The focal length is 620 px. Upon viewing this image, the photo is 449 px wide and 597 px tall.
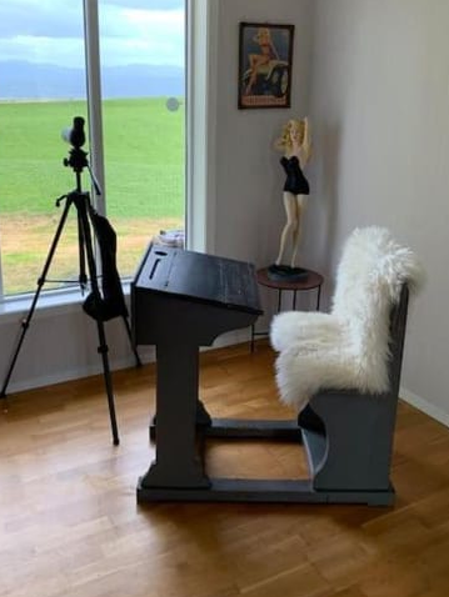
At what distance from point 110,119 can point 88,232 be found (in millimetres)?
782

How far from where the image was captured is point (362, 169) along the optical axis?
3317 mm

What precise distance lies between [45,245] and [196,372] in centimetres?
139

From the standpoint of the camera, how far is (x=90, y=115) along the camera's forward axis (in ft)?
10.4

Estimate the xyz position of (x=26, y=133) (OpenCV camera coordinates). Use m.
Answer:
(-0.99, -0.83, 3.06)

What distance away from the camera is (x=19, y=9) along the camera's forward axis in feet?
9.47

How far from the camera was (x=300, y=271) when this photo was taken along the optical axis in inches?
140

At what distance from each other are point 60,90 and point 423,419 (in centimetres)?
245

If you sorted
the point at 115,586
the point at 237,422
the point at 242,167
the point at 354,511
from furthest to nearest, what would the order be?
the point at 242,167
the point at 237,422
the point at 354,511
the point at 115,586

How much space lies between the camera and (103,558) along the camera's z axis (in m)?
2.13

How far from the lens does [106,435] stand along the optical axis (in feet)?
9.39

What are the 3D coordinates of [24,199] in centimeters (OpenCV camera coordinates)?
(-103, -51, 315)

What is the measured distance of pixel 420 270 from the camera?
2219 millimetres

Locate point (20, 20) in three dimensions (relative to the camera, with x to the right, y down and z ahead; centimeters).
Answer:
(-98, -133, 290)

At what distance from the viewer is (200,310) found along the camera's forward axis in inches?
86.7

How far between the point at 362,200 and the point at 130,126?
4.36 feet

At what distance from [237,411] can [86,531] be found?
104 cm

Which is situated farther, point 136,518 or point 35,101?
point 35,101

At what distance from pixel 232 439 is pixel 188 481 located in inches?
18.4

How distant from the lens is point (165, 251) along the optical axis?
2620mm

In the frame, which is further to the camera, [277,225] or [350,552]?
[277,225]

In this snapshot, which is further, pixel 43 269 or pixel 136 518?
pixel 43 269

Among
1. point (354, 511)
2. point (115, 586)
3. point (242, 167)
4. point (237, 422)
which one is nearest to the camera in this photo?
point (115, 586)
